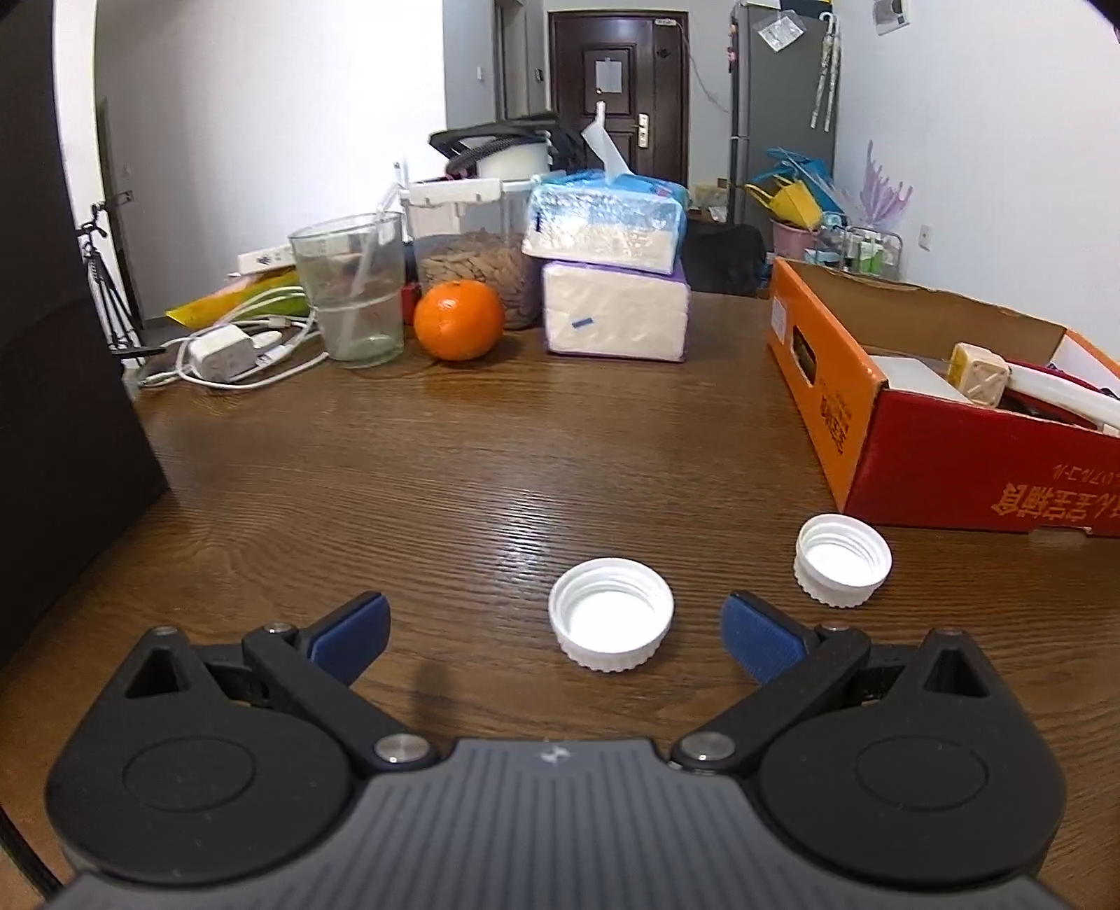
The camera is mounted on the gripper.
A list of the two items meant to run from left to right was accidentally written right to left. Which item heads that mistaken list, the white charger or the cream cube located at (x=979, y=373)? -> the cream cube
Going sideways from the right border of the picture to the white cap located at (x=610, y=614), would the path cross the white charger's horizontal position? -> no
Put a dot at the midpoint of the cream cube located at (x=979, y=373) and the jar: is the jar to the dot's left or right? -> left
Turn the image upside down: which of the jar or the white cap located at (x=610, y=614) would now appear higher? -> the white cap
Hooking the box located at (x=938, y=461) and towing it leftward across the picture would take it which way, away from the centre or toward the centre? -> toward the centre
